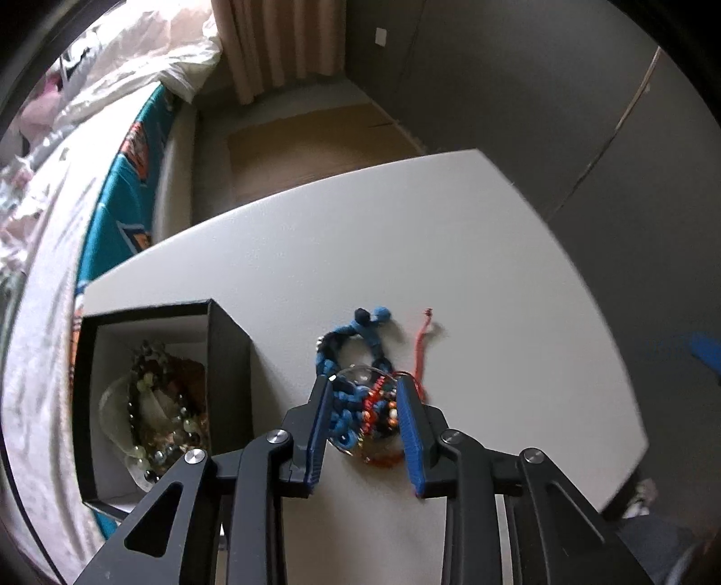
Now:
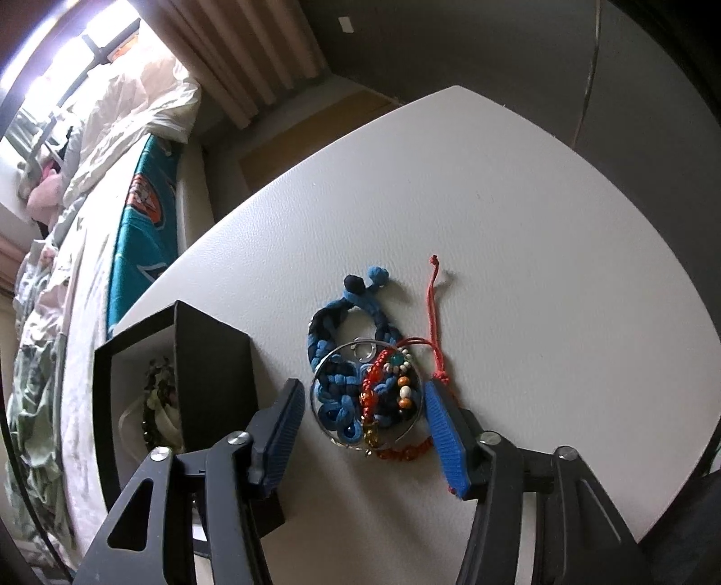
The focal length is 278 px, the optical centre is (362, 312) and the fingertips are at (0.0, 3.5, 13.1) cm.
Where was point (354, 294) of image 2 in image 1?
[361, 325]
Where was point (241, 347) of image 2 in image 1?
[245, 348]
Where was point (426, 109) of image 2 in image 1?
[444, 168]
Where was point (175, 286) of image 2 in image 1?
[173, 265]
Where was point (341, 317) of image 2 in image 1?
[343, 342]
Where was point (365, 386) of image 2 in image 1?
[367, 406]
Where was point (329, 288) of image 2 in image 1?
[333, 313]
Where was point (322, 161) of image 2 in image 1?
[339, 188]
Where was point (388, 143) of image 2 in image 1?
[403, 191]
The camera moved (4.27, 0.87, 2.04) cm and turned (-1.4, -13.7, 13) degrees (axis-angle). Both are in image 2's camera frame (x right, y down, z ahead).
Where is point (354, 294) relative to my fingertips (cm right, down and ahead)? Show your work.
Same point in image 1: (361, 325)
Lens distortion: small
Corrected for the turn = (361, 325) rotated by (1.4, 13.7, -13) degrees = (430, 311)
Disparity in x = 430 - 354 = 76 px
Pixels from centre = 430 - 362 = 68 px
Depth = (focal length * move right - pixels from centre * move ahead) / disparity = (278 * 4.27 - 68 * 2.04) / 76 = (1187.06 - 138.72) / 76 = 1048.34 / 76 = 13.8 cm
Right of the camera = (x - centre x) * depth / focal length = (354 - 362) * 13.8 / 278 = -0.4 cm
Down from the camera = (y - centre y) * depth / focal length = (294 - 312) * 13.8 / 278 = -0.9 cm
Offset = (right, down, depth) - fingertips = (-0.4, -0.9, 13.8) - (0.0, 3.5, 13.1) = (-0.4, -4.4, 0.7) cm
If I closed now, would that point be between the fingertips? no
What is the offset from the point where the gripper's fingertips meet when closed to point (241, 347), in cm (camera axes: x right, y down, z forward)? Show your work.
Same point in image 1: (245, 348)
Lens distortion: small
Corrected for the turn = (245, 348) rotated by (1.4, 13.7, -13) degrees = (326, 356)
Disparity in x = 326 - 241 = 85 px
Pixels from centre = 326 - 362 = -36 px
Depth = (focal length * move right - pixels from centre * move ahead) / disparity = (278 * 4.27 - (-36) * 2.04) / 85 = (1187.06 - (-73.44)) / 85 = 1260.5 / 85 = 14.8 cm
Right of the camera: about -6.9 cm
Down from the camera: about 2.0 cm
Offset = (right, down, depth) - fingertips = (-6.9, 2.0, 14.8) - (0.0, 3.5, 13.1) = (-6.9, -1.5, 1.7) cm
If I closed now, would that point be between the fingertips? no
